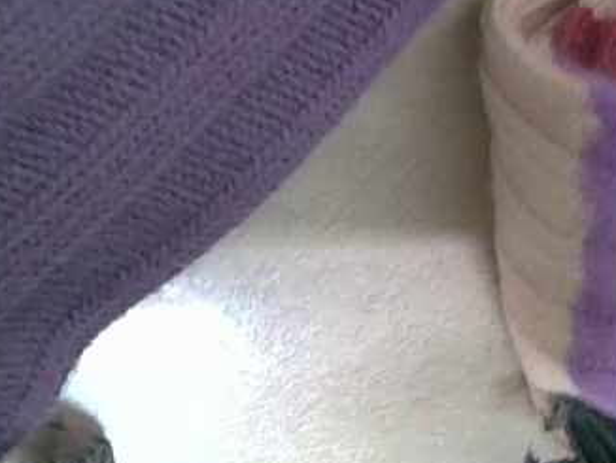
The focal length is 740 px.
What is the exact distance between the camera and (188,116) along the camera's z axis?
78 millimetres

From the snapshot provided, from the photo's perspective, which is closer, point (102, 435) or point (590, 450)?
point (102, 435)

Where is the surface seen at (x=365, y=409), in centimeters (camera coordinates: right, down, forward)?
(1.0, 2.9, 12.1)

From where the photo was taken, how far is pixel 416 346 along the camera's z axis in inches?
4.78

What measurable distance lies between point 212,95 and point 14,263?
2.6 cm

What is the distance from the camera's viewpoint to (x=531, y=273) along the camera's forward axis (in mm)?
104

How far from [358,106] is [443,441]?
6.9 centimetres

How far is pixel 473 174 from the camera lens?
0.370 feet

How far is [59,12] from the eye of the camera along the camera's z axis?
0.229 ft

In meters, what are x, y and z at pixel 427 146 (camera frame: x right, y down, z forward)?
(0.018, -0.012, 0.106)

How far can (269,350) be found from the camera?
4.19 inches

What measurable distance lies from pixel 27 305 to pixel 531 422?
106 millimetres

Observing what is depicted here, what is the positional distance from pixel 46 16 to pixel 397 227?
58 millimetres

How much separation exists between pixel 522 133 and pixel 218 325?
0.155ft

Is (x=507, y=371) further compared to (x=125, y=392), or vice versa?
(x=507, y=371)

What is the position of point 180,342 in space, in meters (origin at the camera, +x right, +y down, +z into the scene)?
(-0.017, 0.015, 0.099)

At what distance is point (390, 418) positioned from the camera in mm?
125

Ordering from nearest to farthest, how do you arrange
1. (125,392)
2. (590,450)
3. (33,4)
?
(33,4), (125,392), (590,450)

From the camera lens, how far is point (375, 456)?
12.7 cm

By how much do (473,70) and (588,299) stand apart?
0.036 meters

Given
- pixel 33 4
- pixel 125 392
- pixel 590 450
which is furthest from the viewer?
pixel 590 450

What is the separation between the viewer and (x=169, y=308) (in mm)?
96
